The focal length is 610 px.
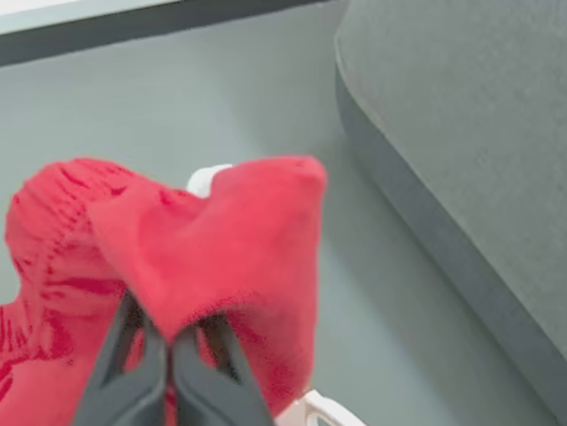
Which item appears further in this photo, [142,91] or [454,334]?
[142,91]

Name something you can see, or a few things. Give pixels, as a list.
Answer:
- red clothing [53,391]

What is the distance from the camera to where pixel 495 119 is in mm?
436

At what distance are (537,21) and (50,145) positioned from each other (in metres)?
0.406

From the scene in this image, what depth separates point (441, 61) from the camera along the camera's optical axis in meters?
0.461

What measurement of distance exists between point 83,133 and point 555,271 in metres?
0.414

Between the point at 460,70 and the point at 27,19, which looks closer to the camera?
the point at 460,70

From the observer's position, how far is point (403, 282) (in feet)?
1.918

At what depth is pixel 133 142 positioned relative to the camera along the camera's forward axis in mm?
591

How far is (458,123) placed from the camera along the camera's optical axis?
0.461m

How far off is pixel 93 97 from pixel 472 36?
1.188 feet

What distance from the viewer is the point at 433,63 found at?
18.36 inches

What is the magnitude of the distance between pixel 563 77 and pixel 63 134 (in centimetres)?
41.3

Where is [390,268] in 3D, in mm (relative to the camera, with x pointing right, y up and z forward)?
(95, -52, 589)

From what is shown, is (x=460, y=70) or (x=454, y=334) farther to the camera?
(x=454, y=334)

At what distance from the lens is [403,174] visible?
20.80 inches

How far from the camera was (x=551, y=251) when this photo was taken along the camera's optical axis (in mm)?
428

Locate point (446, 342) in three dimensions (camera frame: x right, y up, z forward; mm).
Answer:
(137, -112, 559)
